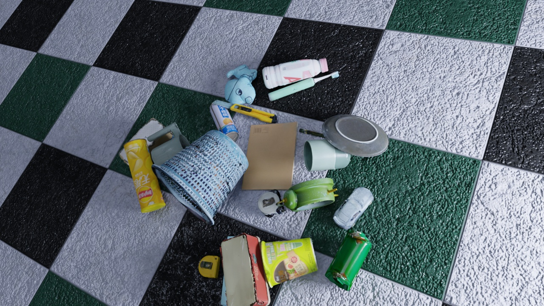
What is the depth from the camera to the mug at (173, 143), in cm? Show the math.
Edge pixels: (152, 160), (186, 138)
True size across the line of sight ≈ 12.5 cm
Size in pixels = √((186 − 152)² + (160 − 138)²) = 40 px
Focal length ≈ 390 px
Depth = focal length × true size / size in pixels = 390 × 12.5 / 40 = 121.9 cm
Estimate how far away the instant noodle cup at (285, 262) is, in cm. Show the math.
Edge pixels: (263, 264), (315, 256)
True size across the line of sight ≈ 13.0 cm
Size in pixels = √((315 − 263)² + (264 − 256)²) = 53 px
Depth = focal length × true size / size in pixels = 390 × 13.0 / 53 = 95.7 cm
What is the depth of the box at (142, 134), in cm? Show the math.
Edge pixels: (124, 162), (163, 125)
True size across the line of sight ≈ 17.4 cm
Size in pixels = √((163 − 124)² + (162 − 125)²) = 54 px
Depth = focal length × true size / size in pixels = 390 × 17.4 / 54 = 125.7 cm
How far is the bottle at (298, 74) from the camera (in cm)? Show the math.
Edge pixels: (263, 79), (327, 65)
True size across the line of sight ≈ 20.2 cm
Size in pixels = √((327 − 263)² + (79 − 65)²) = 66 px
Depth = focal length × true size / size in pixels = 390 × 20.2 / 66 = 119.4 cm
